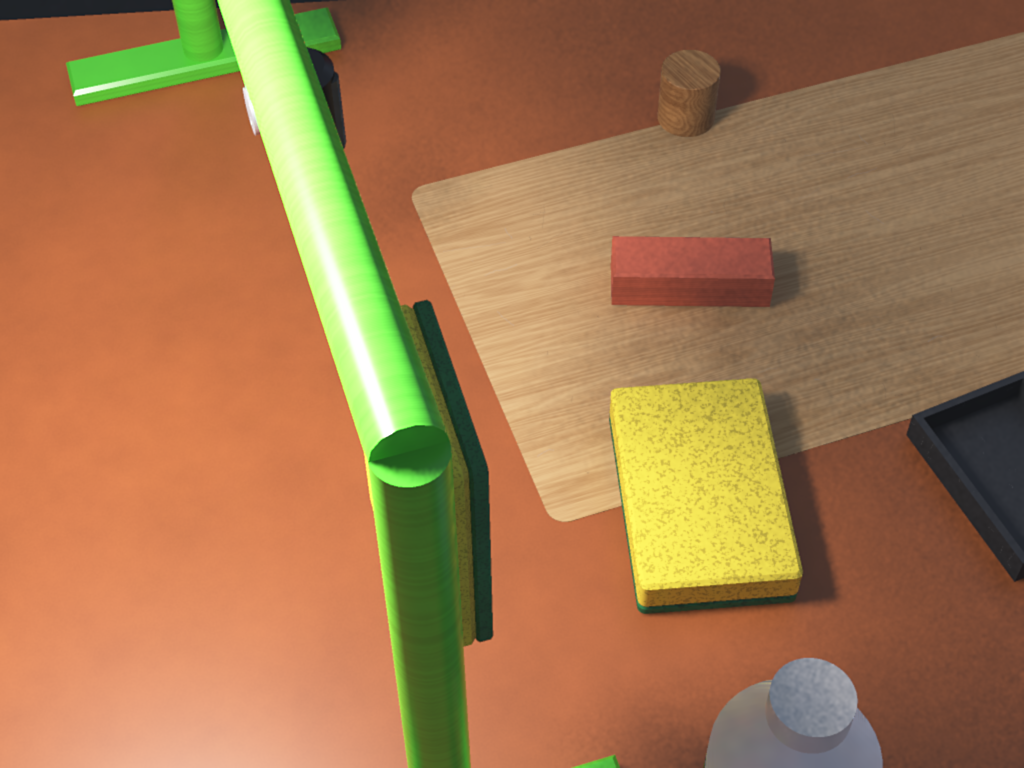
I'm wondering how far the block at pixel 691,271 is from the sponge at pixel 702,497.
The real-world distance between the sponge at pixel 702,497 and the block at pixel 691,271 is approximately 14.0 cm.
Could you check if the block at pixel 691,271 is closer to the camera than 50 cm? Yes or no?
no
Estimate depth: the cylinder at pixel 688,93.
The distance from the camera to the cylinder at pixel 688,93 is 92.9 cm.
